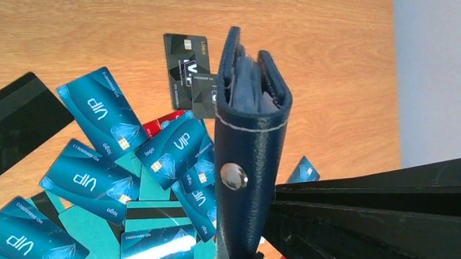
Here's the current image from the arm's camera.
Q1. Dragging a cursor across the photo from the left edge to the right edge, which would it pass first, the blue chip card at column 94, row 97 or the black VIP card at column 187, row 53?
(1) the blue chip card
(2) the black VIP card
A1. 1

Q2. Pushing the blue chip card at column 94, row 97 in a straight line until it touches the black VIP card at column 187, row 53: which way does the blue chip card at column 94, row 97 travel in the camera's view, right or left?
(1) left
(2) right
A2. 2

